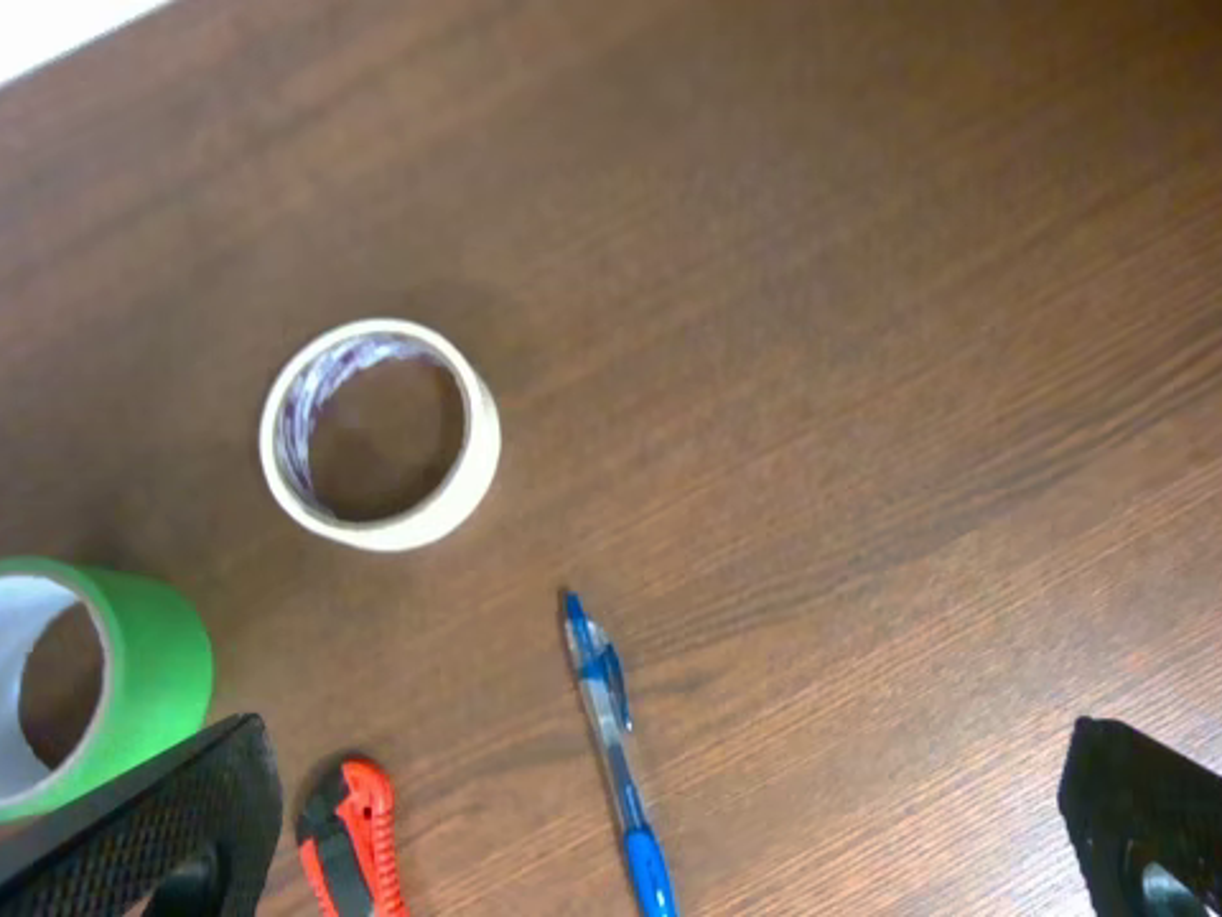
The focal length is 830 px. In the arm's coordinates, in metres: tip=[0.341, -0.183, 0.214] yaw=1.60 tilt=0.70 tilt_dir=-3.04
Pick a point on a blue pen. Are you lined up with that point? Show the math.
Blue pen: at (596, 663)
Spot straight below the gripper: (717, 708)
Gap right in the image: about -0.046 m
Gap up in the image: about 0.016 m
Image right, in the arm's axes = (cos(yaw), sin(yaw)) = (cos(1.60), sin(1.60)) = (-0.029, 1.000)
Image up, in the arm's axes = (-sin(yaw), cos(yaw)) = (-1.000, -0.029)
Move = gap right * image right + gap up * image up = -0.046 * (-0.029, 1.000) + 0.016 * (-1.000, -0.029) = (-0.015, -0.046) m
Goal = tip + move = (0.341, -0.183) + (-0.015, -0.046) = (0.326, -0.229) m
Distance to move = sqrt((-0.015)^2 + (-0.046)^2) = 0.048 m
Lined up (within 0.02 m)? 0.048 >= 0.02, so no
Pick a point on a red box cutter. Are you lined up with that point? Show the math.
Red box cutter: at (342, 829)
Spot straight below the gripper: (717, 708)
Gap right in the image: about -0.137 m
Gap up in the image: about -0.044 m
Image right, in the arm's axes = (cos(yaw), sin(yaw)) = (cos(1.60), sin(1.60)) = (-0.029, 1.000)
Image up, in the arm's axes = (-sin(yaw), cos(yaw)) = (-1.000, -0.029)
Move = gap right * image right + gap up * image up = -0.137 * (-0.029, 1.000) + (-0.044) * (-1.000, -0.029) = (0.048, -0.136) m
Goal = tip + move = (0.341, -0.183) + (0.048, -0.136) = (0.389, -0.319) m
Distance to move = sqrt(0.048^2 + (-0.136)^2) = 0.144 m
Lined up (within 0.02 m)? 0.144 >= 0.02, so no
